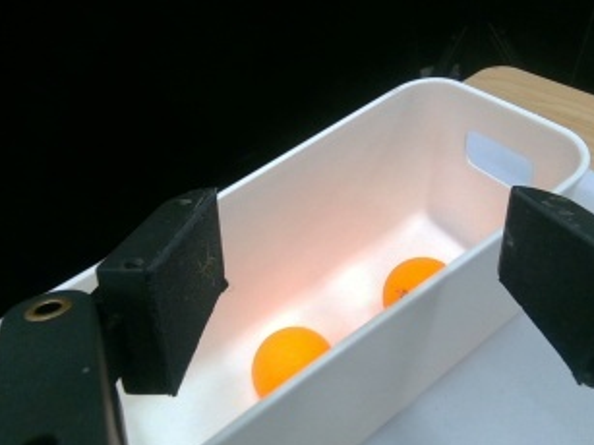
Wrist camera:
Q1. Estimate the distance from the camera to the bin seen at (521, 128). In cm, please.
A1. 17.5 centimeters.

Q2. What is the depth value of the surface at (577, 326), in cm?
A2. 7.6 centimeters.

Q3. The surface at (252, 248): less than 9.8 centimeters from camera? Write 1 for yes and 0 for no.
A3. 0

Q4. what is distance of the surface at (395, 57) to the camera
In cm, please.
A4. 118.5 centimeters.

